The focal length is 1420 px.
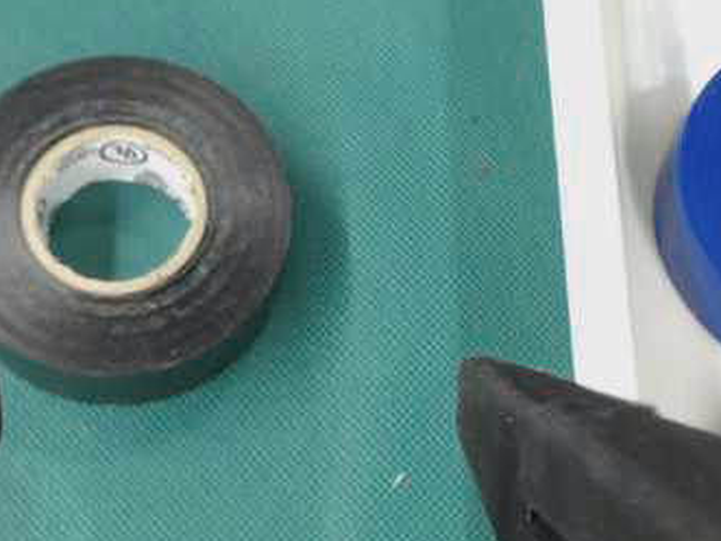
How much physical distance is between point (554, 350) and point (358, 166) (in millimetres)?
57

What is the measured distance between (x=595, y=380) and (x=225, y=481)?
7.6 centimetres

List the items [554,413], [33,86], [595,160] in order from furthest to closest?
1. [33,86]
2. [595,160]
3. [554,413]

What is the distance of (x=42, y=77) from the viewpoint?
0.286m

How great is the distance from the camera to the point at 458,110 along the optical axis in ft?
1.028

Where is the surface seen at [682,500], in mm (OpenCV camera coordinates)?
(23, 16, 102)

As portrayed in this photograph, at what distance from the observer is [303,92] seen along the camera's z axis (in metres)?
0.312

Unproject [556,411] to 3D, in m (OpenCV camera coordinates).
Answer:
(0.017, 0.013, 0.128)

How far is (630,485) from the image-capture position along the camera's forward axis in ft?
0.352

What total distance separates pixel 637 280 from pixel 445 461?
56mm

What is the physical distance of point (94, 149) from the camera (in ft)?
0.937

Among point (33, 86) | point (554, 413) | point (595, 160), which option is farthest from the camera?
point (33, 86)

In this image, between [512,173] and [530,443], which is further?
[512,173]

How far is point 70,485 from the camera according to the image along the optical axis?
0.271 m

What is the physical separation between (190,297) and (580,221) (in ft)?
0.243

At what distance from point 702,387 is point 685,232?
0.105ft

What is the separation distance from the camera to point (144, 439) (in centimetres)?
27.6

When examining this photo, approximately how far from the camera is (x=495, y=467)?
0.145m

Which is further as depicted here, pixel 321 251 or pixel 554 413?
pixel 321 251

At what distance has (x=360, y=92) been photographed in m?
0.313

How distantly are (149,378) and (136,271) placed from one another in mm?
33

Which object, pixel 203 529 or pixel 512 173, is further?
pixel 512 173

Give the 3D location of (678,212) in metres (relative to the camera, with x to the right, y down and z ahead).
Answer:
(0.062, -0.011, 0.286)
